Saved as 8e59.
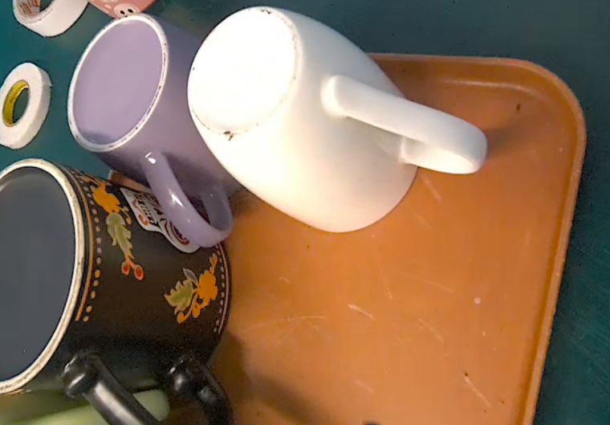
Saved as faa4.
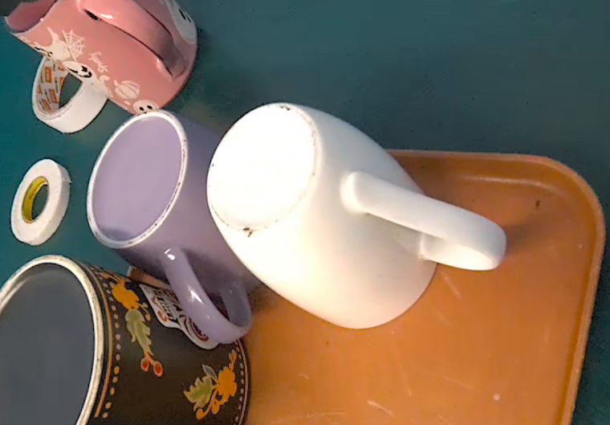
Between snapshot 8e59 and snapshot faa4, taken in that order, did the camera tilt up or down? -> Up
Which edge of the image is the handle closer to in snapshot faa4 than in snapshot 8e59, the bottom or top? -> Bottom
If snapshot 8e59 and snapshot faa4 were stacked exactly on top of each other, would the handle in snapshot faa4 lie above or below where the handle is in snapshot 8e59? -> Below
